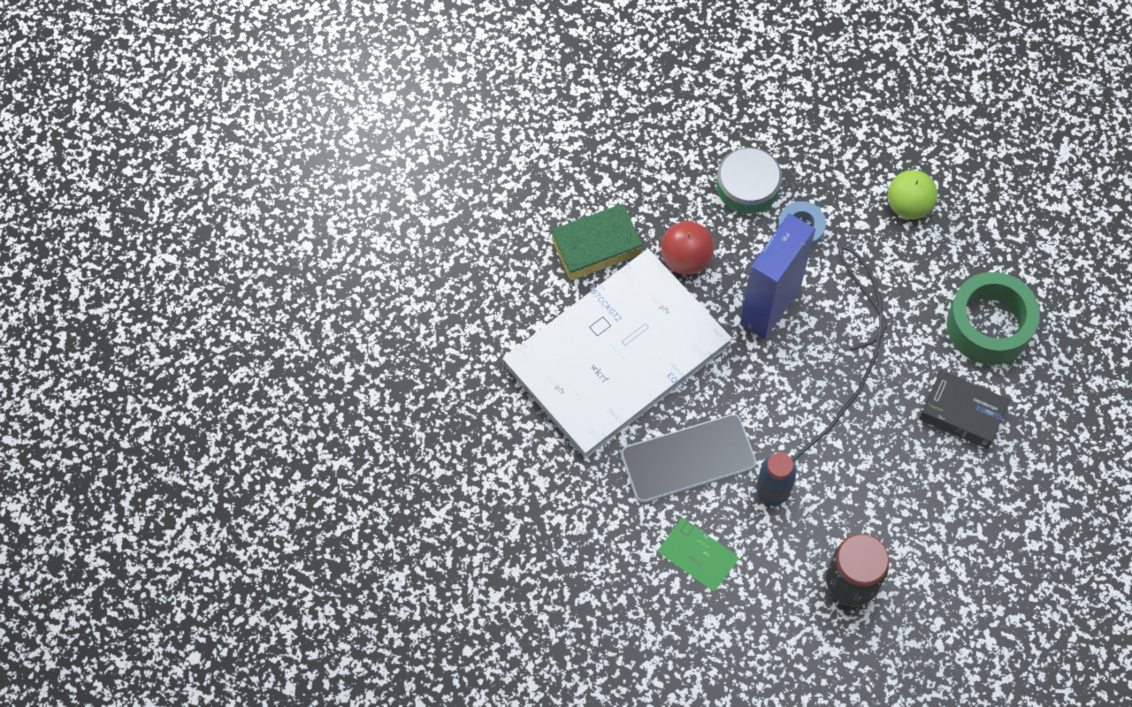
Q1. distance camera the card at column 698, row 554
Use metres. Answer in a sentence.
A1. Relative to the camera, the card at column 698, row 554 sits at a depth of 2.19 meters.

Q2. Looking at this photo, what's the depth of the point at column 1094, row 400 in metres? Answer in a sentence.
A2. From where the picture was taken, the point at column 1094, row 400 is about 2.26 meters away.

Q3. depth of the jar at column 857, row 570
Use metres. Answer in a sentence.
A3. Relative to the camera, the jar at column 857, row 570 sits at a depth of 2.08 meters.

Q4. Report the depth value at the point at column 924, row 623. Use metres. Answer in a sentence.
A4. Relative to the camera, the point at column 924, row 623 sits at a depth of 2.15 meters.

Q5. How far does the book at column 616, row 353 lie from the point of view of this shot in metres? Answer in a sentence.
A5. From the viewpoint of this photo, the book at column 616, row 353 is 2.27 meters away.

Q6. Compute the depth of the point at column 728, row 420 in camera coordinates. Use metres. Answer in a sentence.
A6. The camera sees the point at column 728, row 420 at a depth of 2.25 meters.

Q7. Could you estimate how far the can at column 748, row 180 is from the camera in metres? Answer in a sentence.
A7. Relative to the camera, the can at column 748, row 180 sits at a depth of 2.35 meters.

Q8. Tell me the distance from the camera to the point at column 550, row 399. Use metres. Answer in a sentence.
A8. The point at column 550, row 399 is at a depth of 2.25 meters.

